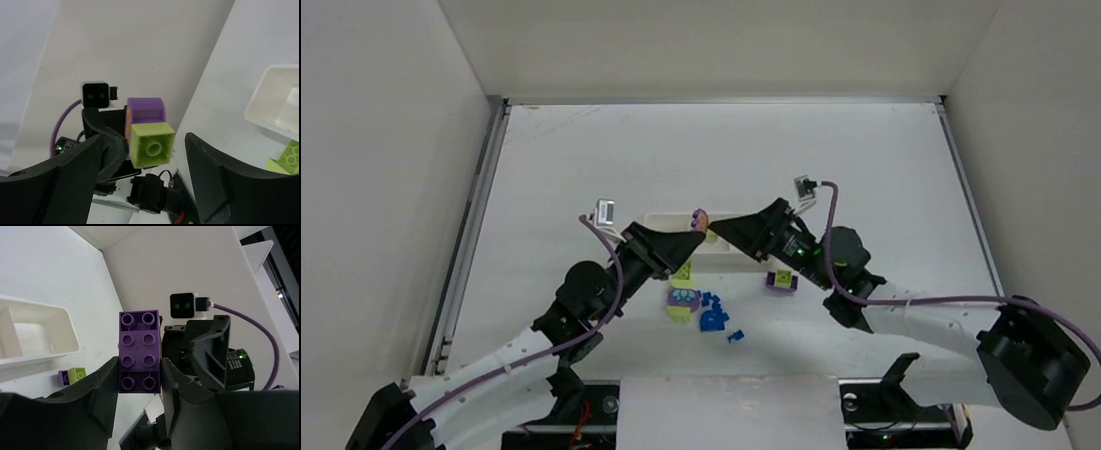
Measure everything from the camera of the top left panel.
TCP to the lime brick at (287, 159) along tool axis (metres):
0.03
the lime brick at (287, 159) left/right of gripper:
right
